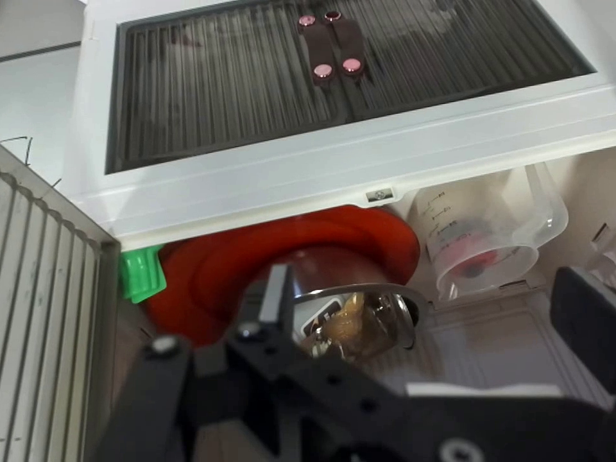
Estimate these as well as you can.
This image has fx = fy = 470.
Which is nearer to the camera, would you say: the surface at (131,226) or the surface at (448,84)?
=> The surface at (131,226)
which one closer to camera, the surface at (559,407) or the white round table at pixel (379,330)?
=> Not in this picture
Give the pixel coordinates of a red plate.
=> (203,289)
